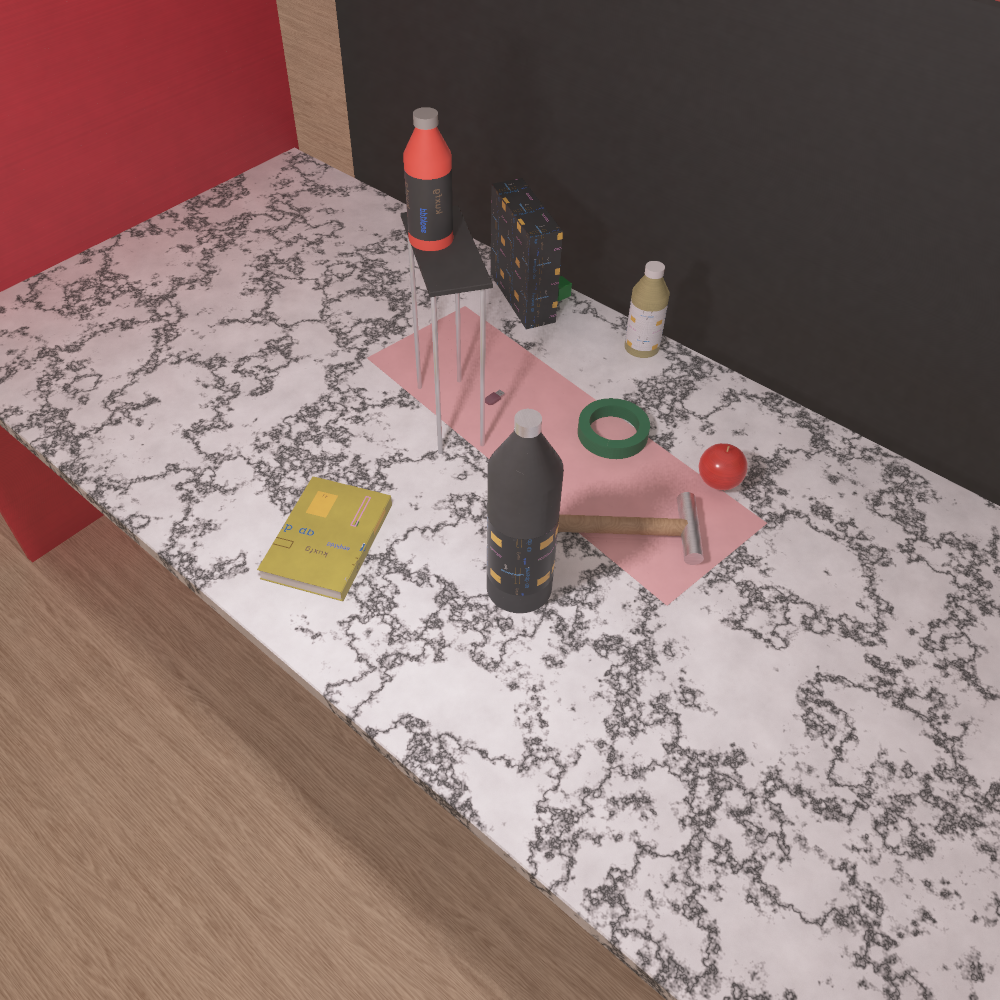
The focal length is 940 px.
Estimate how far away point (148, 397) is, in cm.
148.4
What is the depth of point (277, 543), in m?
1.267
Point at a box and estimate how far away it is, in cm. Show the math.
Position in the image: (525, 252)
Edges: (525, 328), (527, 185)
Size in pixels = sqrt((527 - 525)^2 + (328 - 185)^2) = 143 px
Actual size: about 23.5 cm
Depth = focal length * actual size / size in pixels = 940 * 23.5 / 143 = 154.5 cm
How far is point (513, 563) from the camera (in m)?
1.146
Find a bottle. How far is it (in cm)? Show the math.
Position in the image: (523, 516)
Edges: (487, 508), (559, 513)
Size in pixels = sqrt((559 - 487)^2 + (513 - 508)^2) = 72 px
Actual size: about 8.4 cm
Depth = focal length * actual size / size in pixels = 940 * 8.4 / 72 = 109.7 cm
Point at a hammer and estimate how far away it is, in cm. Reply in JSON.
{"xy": [647, 526], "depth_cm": 129.6}
